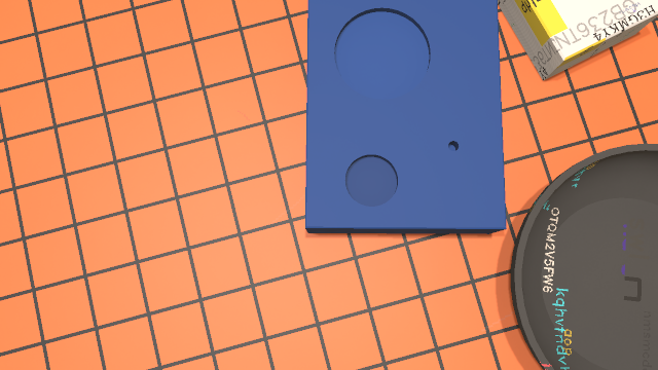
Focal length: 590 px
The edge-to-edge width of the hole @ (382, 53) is 0.039 meters.
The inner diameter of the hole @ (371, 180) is 0.021 meters.
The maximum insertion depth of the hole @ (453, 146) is 0.006 meters.
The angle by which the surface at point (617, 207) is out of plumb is 90°.
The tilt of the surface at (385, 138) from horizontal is 0°.
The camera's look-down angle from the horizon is 81°.
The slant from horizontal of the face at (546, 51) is 90°.
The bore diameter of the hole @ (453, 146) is 0.004 meters.
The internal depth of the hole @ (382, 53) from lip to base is 0.004 meters.
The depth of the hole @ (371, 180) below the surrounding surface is 0.004 meters.
